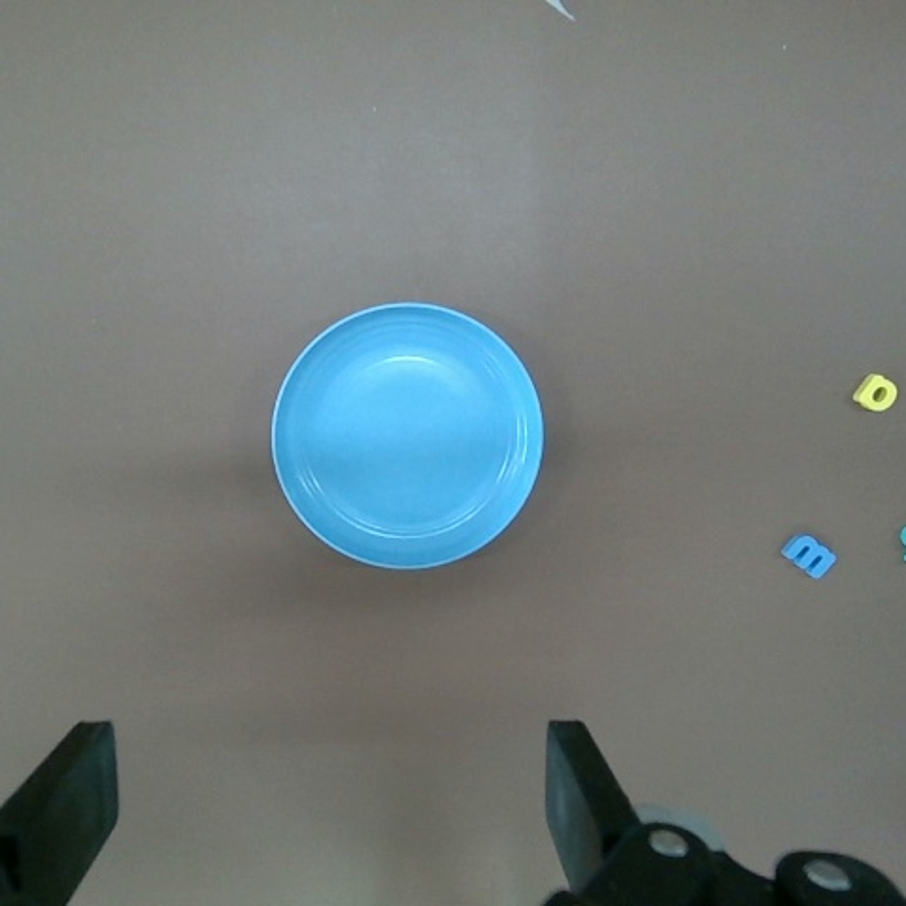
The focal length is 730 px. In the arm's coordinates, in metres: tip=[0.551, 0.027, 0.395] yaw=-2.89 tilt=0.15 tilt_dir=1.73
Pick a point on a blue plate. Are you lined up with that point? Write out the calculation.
Blue plate: at (406, 435)
Going straight down, the gripper lands at: (373, 418)
Error right in the image ~ 0.025 m
Error up in the image ~ -0.013 m
Image right, in the arm's axes = (cos(yaw), sin(yaw)) = (cos(-2.89), sin(-2.89)) = (-0.969, -0.249)
Image up, in the arm's axes = (-sin(yaw), cos(yaw)) = (0.249, -0.969)
Move = error right * image right + error up * image up = 0.025 * (-0.969, -0.249) + (-0.013) * (0.249, -0.969) = (-0.027, 0.006) m
New position = tip + move = (0.551, 0.027) + (-0.027, 0.006) = (0.524, 0.033) m
Length of the move = sqrt((-0.027)**2 + 0.006**2) = 0.028 m
Lined up (within 0.02 m)? 0.028 >= 0.02, so no
